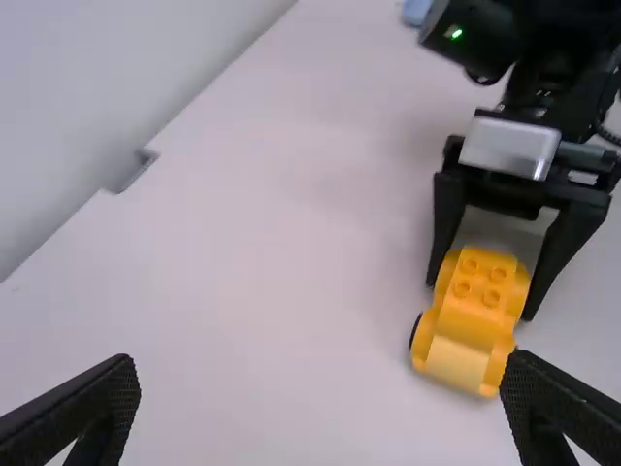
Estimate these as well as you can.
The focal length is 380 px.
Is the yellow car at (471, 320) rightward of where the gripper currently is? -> Yes.
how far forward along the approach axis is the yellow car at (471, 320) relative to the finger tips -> Approximately 104 mm.
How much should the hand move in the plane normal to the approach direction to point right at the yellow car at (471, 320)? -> Right: 87 mm / down: 67 mm.
